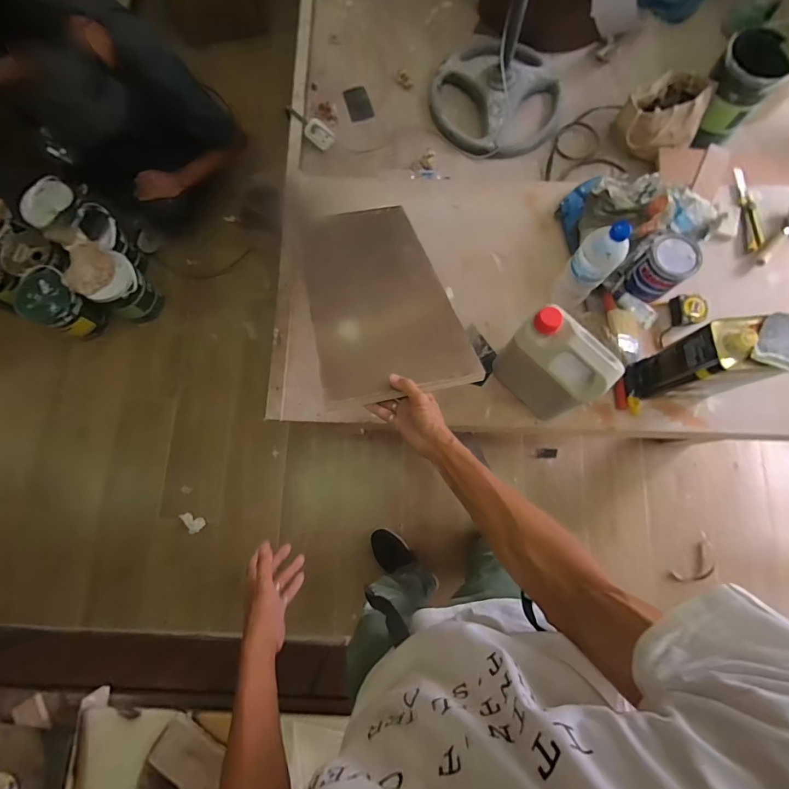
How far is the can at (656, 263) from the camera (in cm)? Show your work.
Opposite edges: (690, 239), (635, 297)
True span: about 17.0 cm
Span in pixels = sqrt((690 - 635)^2 + (297 - 239)^2) = 80 px
Focal length: about 420 px
Depth = focal length * true span / span in pixels = 420 * 17.0 / 80 = 89.2 cm
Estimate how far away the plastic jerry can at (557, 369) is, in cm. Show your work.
Opposite edges: (523, 322), (603, 395)
True span: about 20.7 cm
Span in pixels = sqrt((603 - 523)^2 + (395 - 322)^2) = 108 px
Depth = focal length * true span / span in pixels = 420 * 20.7 / 108 = 80.5 cm
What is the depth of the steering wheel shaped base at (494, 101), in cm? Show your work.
Opposite edges: (427, 100), (560, 100)
True span: about 39.8 cm
Span in pixels = 560 - 427 = 133 px
Depth = focal length * true span / span in pixels = 420 * 39.8 / 133 = 125.7 cm
